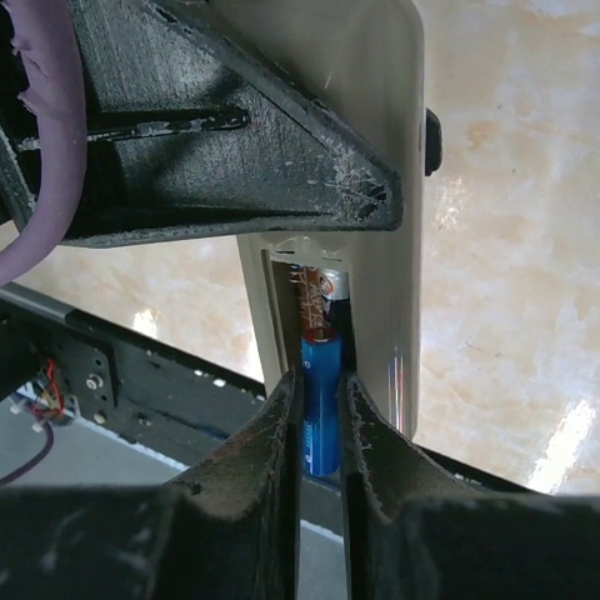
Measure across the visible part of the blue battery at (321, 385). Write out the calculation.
Physical size ≈ 4.0 cm
Endpoints: (321, 328), (321, 475)
Apparent size = 475 - 328 = 147 px
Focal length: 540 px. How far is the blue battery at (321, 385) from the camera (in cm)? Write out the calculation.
Depth = focal length · physical size / apparent size = 540 · 4.0 / 147 = 14.7 cm
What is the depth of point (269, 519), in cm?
7.1
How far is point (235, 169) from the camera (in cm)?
11.1
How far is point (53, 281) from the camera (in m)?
0.424
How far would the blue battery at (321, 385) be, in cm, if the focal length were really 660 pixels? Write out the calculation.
Depth = focal length · physical size / apparent size = 660 · 4.0 / 147 = 18.0 cm
